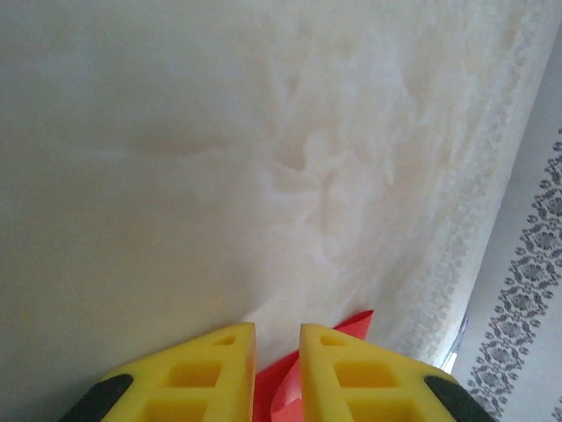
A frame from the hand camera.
**Question:** the depth at the red paper at (277, 396) in centimetres? Format: JSON
**Answer:** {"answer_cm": 12.2}

**Question:** As the gripper's camera sees it, which way, up or down, to aim at the red paper at (277, 396)? Format: JSON
**Answer:** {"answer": "down"}

